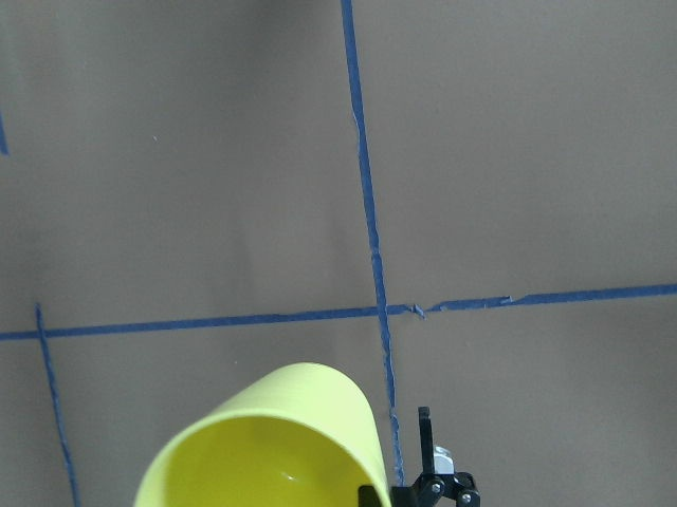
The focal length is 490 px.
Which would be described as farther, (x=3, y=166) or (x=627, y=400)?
(x=3, y=166)

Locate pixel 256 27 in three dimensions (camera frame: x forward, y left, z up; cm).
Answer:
(47.6, 8.1, 21.8)

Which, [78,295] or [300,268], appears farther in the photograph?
[78,295]

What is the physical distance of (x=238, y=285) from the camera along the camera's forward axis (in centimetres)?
51.9

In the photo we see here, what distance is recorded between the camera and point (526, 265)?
467 mm

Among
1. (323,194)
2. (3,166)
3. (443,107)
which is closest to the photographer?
(443,107)

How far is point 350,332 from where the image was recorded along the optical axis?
506mm

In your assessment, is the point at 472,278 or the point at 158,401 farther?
the point at 158,401

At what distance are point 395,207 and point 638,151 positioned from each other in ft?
0.728

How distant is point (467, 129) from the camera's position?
1.503 feet

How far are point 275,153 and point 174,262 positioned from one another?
162 mm

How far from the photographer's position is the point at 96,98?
0.514 metres

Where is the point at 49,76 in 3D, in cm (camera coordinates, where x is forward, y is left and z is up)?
(51.8, 30.9, 18.7)

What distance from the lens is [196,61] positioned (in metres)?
0.491

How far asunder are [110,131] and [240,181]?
152 mm

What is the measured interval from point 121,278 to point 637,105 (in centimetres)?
54.0

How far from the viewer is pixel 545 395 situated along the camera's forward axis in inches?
18.97

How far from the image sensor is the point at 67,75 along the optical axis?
1.690ft

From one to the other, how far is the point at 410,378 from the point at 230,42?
0.383 m

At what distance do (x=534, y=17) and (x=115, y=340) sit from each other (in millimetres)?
540

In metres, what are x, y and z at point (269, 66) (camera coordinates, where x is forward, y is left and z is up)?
(0.479, 0.069, 0.183)

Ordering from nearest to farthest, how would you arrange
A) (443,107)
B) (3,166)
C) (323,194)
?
(443,107) < (323,194) < (3,166)

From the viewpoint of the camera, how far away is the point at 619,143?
438 millimetres
